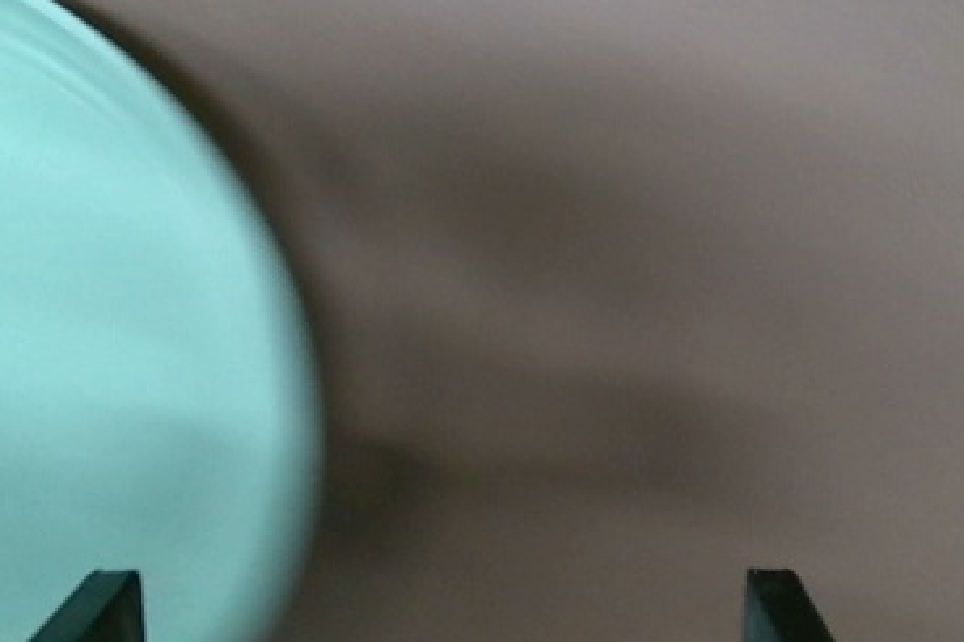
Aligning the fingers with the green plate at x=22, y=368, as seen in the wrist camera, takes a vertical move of 19 millimetres up.
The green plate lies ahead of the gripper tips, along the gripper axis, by 73 millimetres.
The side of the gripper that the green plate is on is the left.
